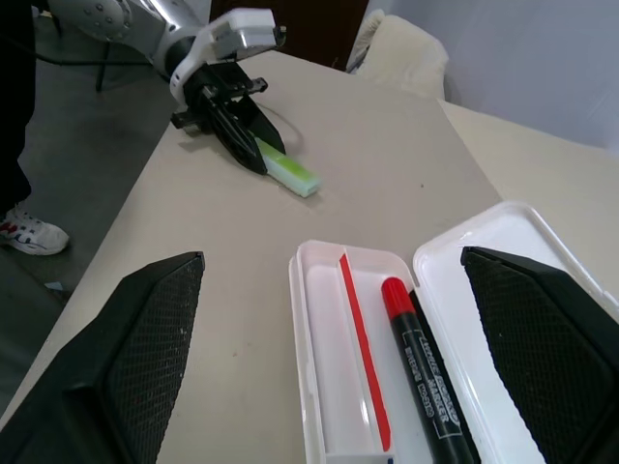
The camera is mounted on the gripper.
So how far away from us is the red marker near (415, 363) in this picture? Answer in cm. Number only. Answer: 21.9
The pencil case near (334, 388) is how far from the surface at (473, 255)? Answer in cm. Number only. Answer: 14.2
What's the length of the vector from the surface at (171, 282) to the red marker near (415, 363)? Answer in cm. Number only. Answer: 17.9
